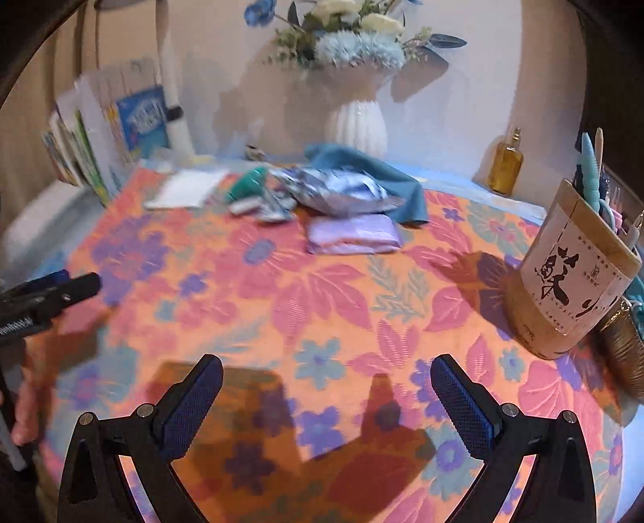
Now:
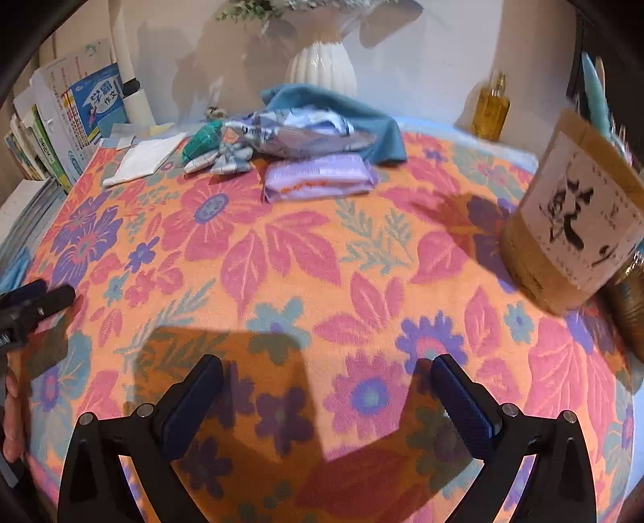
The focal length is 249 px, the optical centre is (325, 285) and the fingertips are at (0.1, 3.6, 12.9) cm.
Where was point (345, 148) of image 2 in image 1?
[377, 210]
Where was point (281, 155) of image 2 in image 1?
[323, 211]
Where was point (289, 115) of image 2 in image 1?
[331, 175]
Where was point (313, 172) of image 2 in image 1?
[350, 231]
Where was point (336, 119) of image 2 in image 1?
[371, 183]
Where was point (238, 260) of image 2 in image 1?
[286, 302]
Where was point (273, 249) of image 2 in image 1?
[315, 296]
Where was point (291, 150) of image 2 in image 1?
[332, 209]
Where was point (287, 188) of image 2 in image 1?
[328, 244]
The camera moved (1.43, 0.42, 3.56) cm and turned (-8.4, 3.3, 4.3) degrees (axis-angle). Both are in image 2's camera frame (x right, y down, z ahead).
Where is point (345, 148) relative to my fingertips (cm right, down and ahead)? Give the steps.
In image 1: (377, 210)
Lens distortion: too large to triangulate
Depth ≈ 17.9 cm
Right of the camera ≈ 1.6 cm
Down from the camera ≈ -11.1 cm
Offset = (right, down, depth) - fingertips = (1.6, -11.1, 17.9) - (0.1, 3.6, 12.9) = (1.5, -14.7, 5.0) cm
Between the fingers? no
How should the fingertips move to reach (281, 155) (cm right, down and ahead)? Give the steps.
In image 1: (323, 211)
Lens distortion: too large to triangulate
Depth ≈ 18.4 cm
Right of the camera ≈ -3.6 cm
Down from the camera ≈ -10.8 cm
Offset = (right, down, depth) - fingertips = (-3.6, -10.8, 18.4) - (0.1, 3.6, 12.9) = (-3.7, -14.4, 5.5) cm
Between the fingers? no
